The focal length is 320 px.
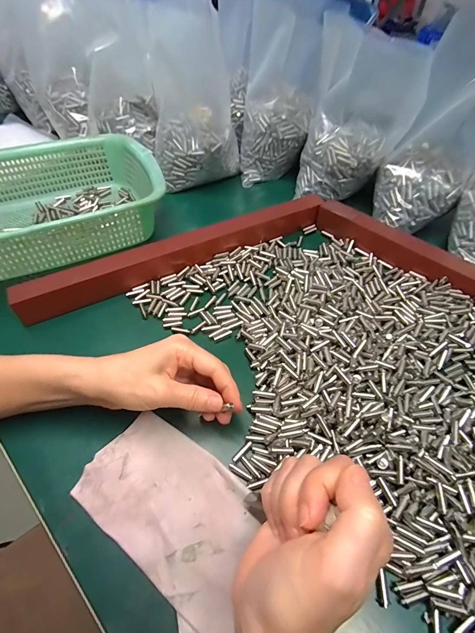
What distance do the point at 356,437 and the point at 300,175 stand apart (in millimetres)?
398

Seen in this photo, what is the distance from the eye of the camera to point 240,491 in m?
0.253

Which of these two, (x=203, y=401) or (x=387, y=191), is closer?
(x=203, y=401)

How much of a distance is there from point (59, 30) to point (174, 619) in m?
0.806

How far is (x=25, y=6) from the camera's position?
0.570 meters

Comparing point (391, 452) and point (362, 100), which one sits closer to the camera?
point (391, 452)

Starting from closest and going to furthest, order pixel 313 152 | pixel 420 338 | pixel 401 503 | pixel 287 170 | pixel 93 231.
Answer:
pixel 401 503 < pixel 420 338 < pixel 93 231 < pixel 313 152 < pixel 287 170

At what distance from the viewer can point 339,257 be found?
1.380 feet

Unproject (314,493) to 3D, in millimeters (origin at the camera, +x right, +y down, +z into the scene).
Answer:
(38, 89, 161)

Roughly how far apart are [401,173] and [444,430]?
31.8 centimetres

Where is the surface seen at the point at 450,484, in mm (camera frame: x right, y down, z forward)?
(161, 127, 244)

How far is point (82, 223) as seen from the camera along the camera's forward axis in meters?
0.359

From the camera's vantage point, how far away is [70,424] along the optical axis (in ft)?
0.942

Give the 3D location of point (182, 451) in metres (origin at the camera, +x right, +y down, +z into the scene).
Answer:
(-0.047, 0.115, 0.273)

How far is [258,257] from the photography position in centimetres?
41.8

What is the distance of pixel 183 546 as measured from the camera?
0.231m

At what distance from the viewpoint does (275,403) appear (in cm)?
29.4

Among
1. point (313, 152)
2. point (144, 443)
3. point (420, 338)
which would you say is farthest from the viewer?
point (313, 152)

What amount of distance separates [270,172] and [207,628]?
0.558 m

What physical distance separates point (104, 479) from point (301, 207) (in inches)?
15.31

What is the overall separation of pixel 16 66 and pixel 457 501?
904mm

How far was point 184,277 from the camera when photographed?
0.400 m

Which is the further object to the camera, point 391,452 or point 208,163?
point 208,163
